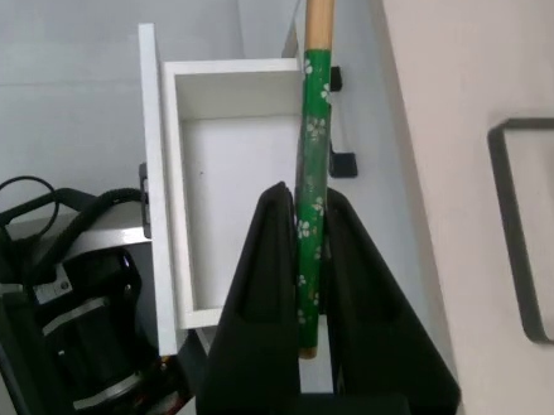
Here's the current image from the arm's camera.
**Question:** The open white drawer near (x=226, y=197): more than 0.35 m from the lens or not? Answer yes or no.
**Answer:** Yes

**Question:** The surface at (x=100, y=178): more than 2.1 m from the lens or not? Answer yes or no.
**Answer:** No

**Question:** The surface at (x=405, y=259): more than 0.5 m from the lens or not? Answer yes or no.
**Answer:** No

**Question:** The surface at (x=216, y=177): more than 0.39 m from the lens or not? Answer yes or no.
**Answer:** Yes

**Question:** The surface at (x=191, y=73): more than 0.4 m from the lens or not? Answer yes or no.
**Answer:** Yes

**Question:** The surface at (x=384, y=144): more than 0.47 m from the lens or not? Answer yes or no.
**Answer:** No

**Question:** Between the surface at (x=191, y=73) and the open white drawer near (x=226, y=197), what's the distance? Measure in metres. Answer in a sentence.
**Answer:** The 3D distance between the surface at (x=191, y=73) and the open white drawer near (x=226, y=197) comes to 0.189 m.

